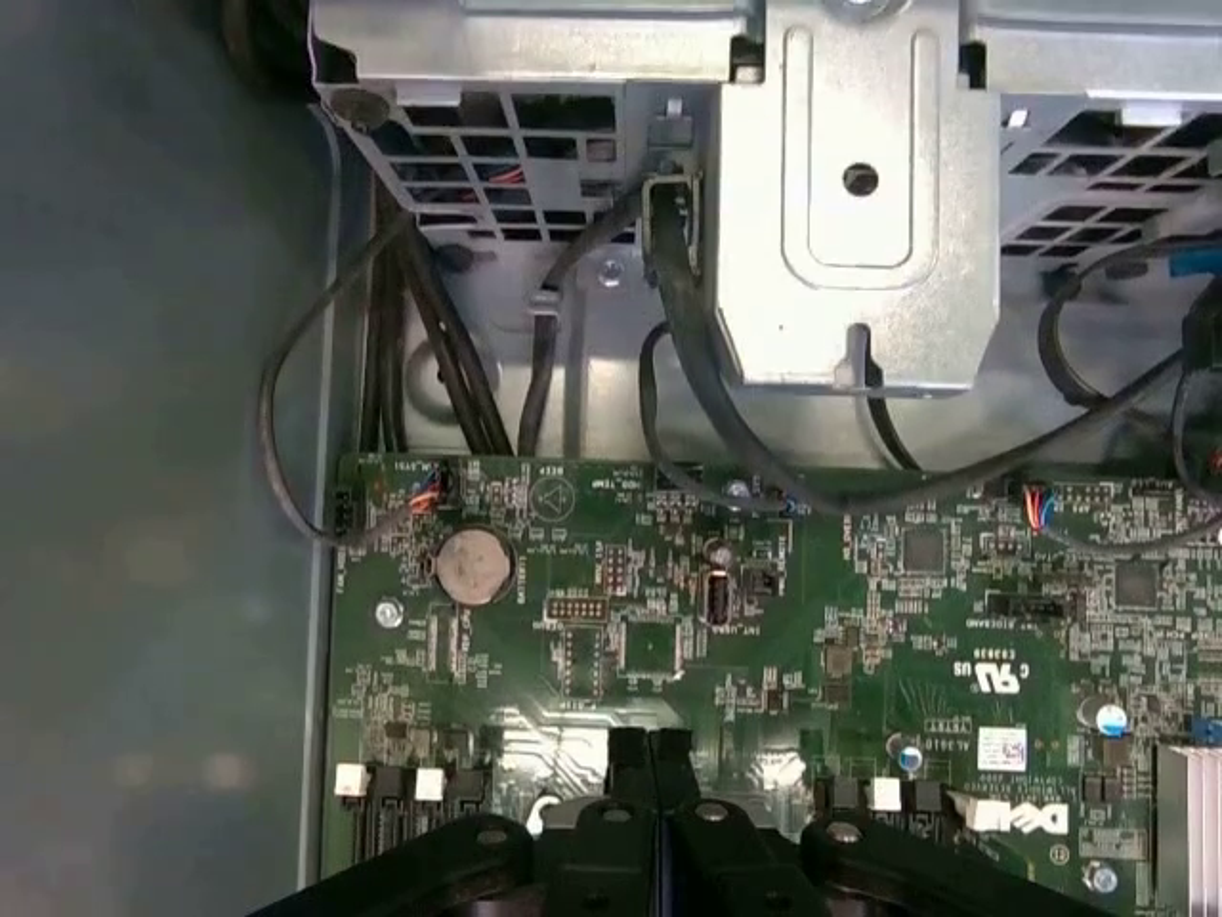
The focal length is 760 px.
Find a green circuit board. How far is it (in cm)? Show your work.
Position in the image: (816, 644)
Opposite edges: (335, 586), (1188, 719)
Size in the image = √((1188 - 335)² + (719 - 586)²) = 863 px
Real size ≈ 23.5 cm
Depth = focal length · real size / size in the image = 760 · 23.5 / 863 = 20.7 cm
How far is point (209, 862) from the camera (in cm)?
15.5
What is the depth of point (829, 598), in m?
0.206
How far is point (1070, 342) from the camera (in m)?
0.222
